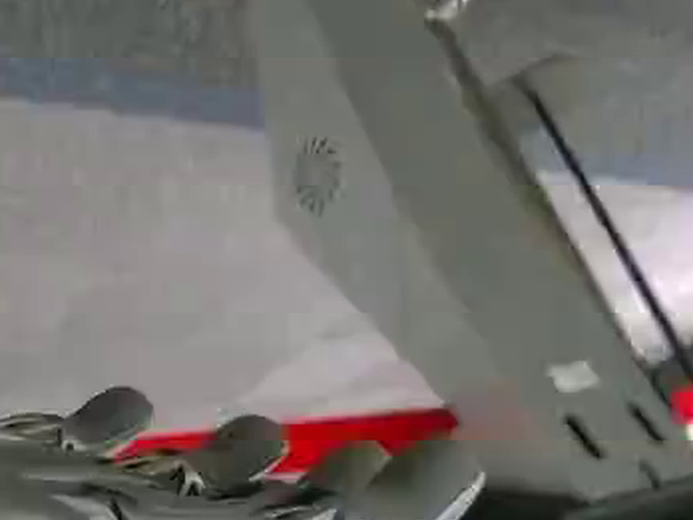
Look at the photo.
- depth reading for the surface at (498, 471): 0.89 m
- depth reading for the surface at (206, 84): 1.64 m
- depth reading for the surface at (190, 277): 2.33 m
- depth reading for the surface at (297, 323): 2.87 m
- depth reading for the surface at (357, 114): 1.00 m
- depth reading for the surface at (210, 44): 1.54 m
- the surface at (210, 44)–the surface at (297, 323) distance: 1.46 m
